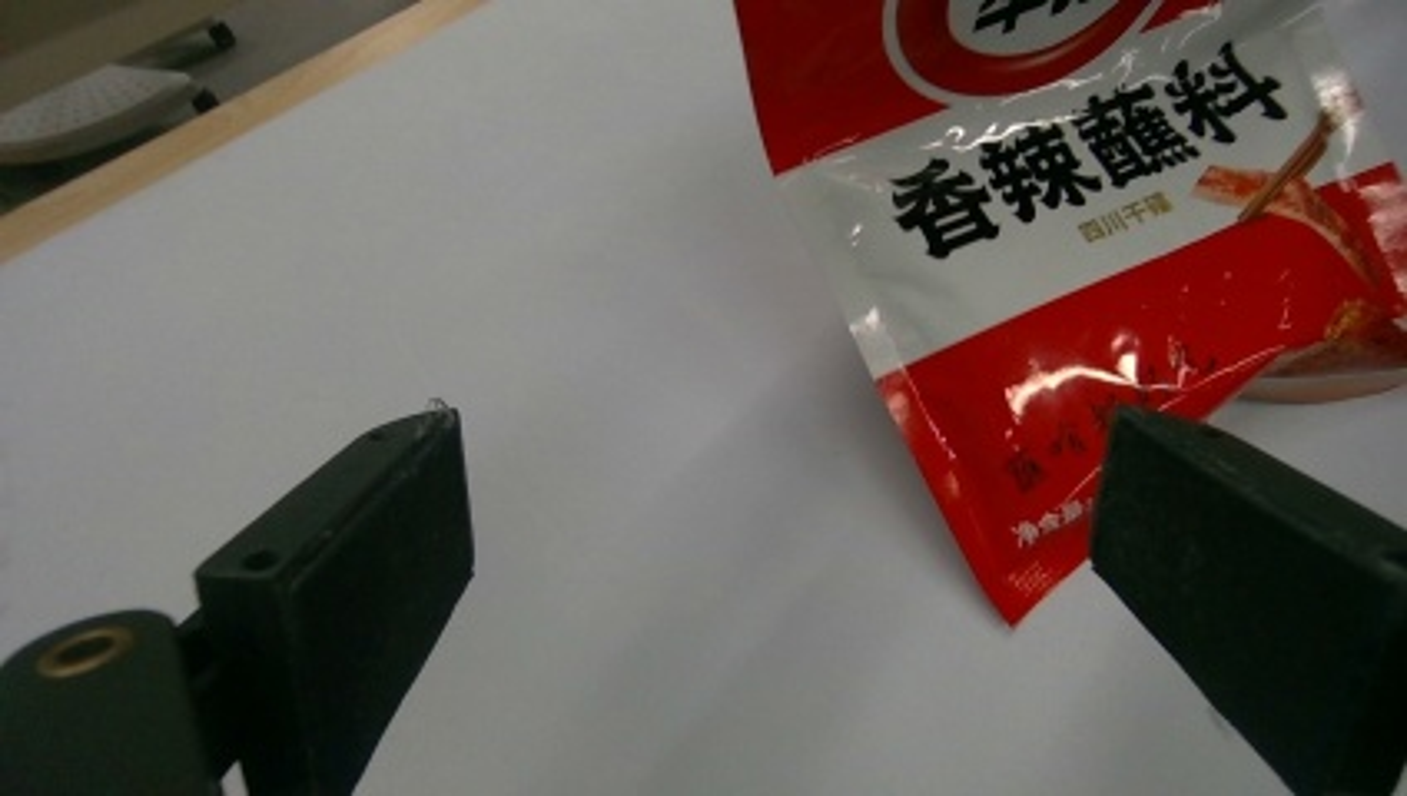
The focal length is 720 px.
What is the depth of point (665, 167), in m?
0.30
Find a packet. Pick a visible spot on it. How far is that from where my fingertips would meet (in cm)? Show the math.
Where the fingertips would meet: at (765, 445), depth ≈ 11.4 cm
Packet: at (1093, 187), depth ≈ 18.7 cm
Forward = object depth - fingertip depth = 18.7 - 11.4 = 7.3 cm
Right of the fingertips ≈ 9.2 cm
Down from the fingertips ≈ -6.2 cm
Total distance = √(forward² + right² + down²) = √(7.3² + 9.2² + (-6.2)²) = 13.3 cm
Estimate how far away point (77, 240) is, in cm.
31.5
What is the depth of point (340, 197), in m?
0.31
